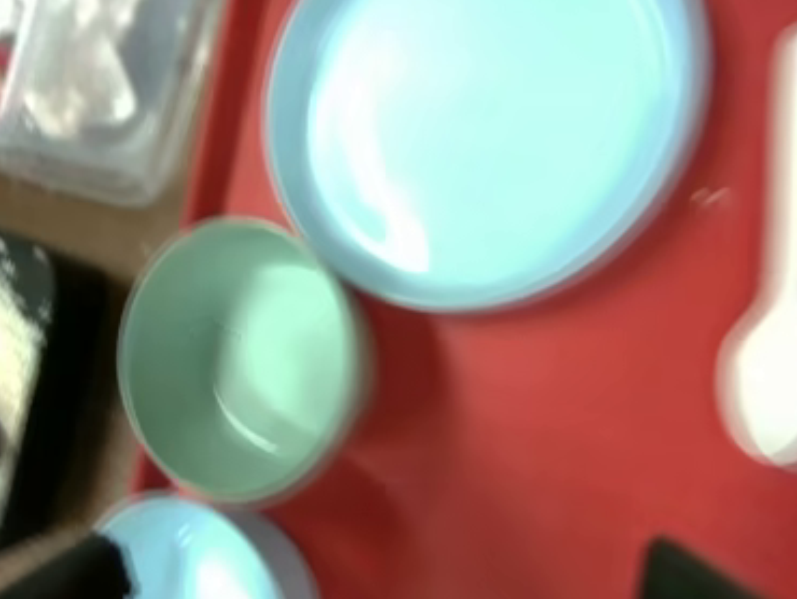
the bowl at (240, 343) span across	0.118 m
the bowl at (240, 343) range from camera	0.347 m
